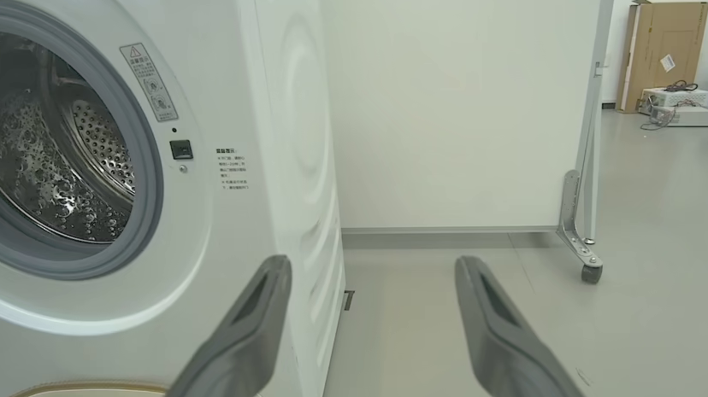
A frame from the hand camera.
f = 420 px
Query: Tell me the distance from the camera to the spot at pixel 390,158. Report lengths in centimeters. Leave out the unit.
Result: 106.4
Query: What distance separates the spot at pixel 351,113 from the camera in centimeters? Leave out the unit.
Result: 103.4
Query: Quick one: depth of the spot at pixel 163,127 in centimeters? Leave out the unit.
Result: 45.1
Query: i need the depth for the spot at pixel 691,90
Report lengths in centimeters. Leave out the unit.
Result: 251.0
Query: between the spot at pixel 477,53 and the spot at pixel 203,11 which is further from camera
Result: spot at pixel 477,53
Query: Report the depth value at the spot at pixel 286,104. Report lengths in centimeters. Leave out the unit.
Result: 53.2
